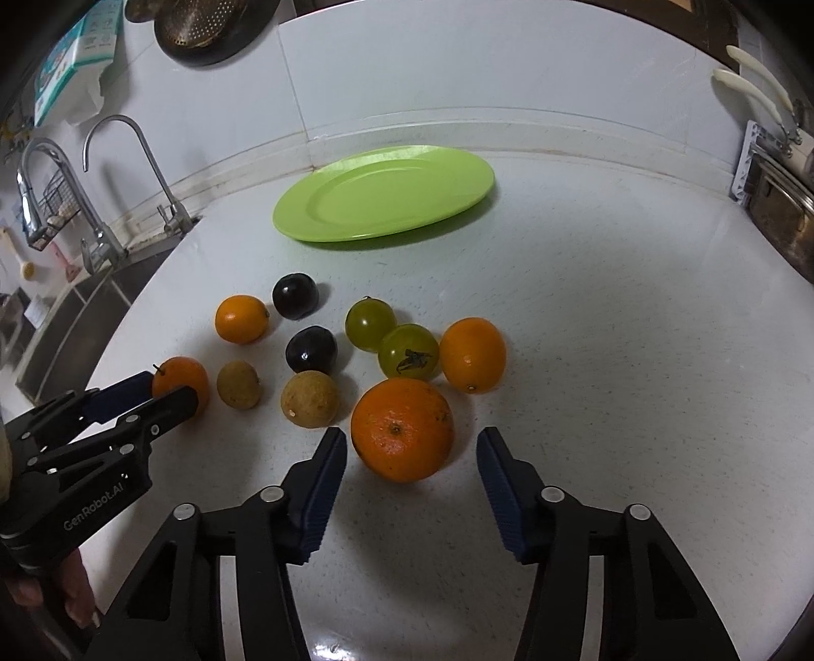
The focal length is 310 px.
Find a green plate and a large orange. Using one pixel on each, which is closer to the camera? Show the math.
Green plate: at (394, 189), depth ≈ 28.4 cm
Large orange: at (402, 432), depth ≈ 10.6 cm
Compare the depths: 10.6 < 28.4
Closer to the camera: large orange
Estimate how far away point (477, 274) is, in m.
0.197
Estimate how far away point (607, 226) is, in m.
0.221
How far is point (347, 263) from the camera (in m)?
0.224
